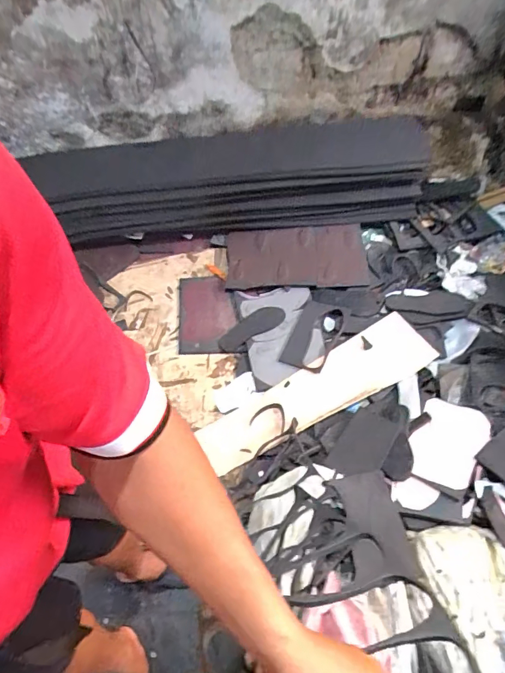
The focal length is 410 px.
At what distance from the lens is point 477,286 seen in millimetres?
1333

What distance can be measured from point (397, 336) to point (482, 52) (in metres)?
0.946

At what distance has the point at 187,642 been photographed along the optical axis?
102.9 cm

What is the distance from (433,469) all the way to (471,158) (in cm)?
119.1

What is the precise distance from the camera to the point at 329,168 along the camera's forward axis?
1.453 metres

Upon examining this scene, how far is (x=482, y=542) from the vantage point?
3.013ft

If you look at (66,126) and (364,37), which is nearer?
(364,37)

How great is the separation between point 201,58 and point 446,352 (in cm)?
125.5

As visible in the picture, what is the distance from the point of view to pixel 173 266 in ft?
5.457

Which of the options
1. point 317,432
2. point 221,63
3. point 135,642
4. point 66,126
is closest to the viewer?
point 135,642

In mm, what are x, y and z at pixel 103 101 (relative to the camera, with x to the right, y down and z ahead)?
(-590, -934, 1629)

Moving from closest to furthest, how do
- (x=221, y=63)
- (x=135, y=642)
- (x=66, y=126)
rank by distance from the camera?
(x=135, y=642), (x=221, y=63), (x=66, y=126)

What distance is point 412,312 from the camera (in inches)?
52.68

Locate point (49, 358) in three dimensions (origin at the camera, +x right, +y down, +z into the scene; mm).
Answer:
(-118, 13, 240)

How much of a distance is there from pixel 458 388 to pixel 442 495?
0.329 metres

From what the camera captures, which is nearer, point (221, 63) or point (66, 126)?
point (221, 63)

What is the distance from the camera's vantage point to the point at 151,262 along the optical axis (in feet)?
5.510

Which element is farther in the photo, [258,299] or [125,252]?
[125,252]

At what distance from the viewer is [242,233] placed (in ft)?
5.275

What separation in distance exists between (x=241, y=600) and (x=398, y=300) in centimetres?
120.8

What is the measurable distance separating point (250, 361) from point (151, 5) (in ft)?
4.358

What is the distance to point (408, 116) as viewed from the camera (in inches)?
60.20

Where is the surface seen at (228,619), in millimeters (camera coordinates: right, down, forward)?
(-19, 226, 328)
